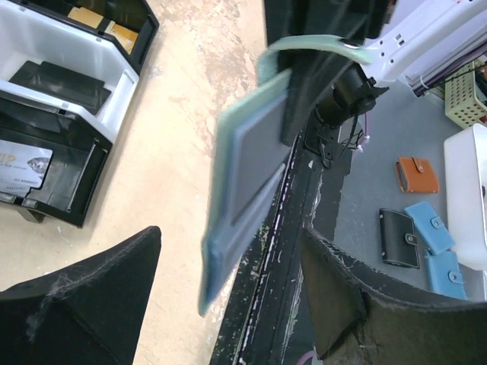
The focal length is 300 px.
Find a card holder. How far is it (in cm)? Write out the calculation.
Position in the image: (399, 241)
Opposite edges: (396, 211), (401, 266)
Size in the image = √((401 - 396)² + (266 - 211)²) = 55 px
Physical size ≈ 10.6 cm
Distance from the camera = focal length × physical size / size in the image = 300 × 10.6 / 55 = 57.8 cm
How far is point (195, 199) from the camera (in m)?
0.451
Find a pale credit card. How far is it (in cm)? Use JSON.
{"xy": [24, 163], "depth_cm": 37.0}
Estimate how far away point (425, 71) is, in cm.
76.7
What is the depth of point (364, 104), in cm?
50.7
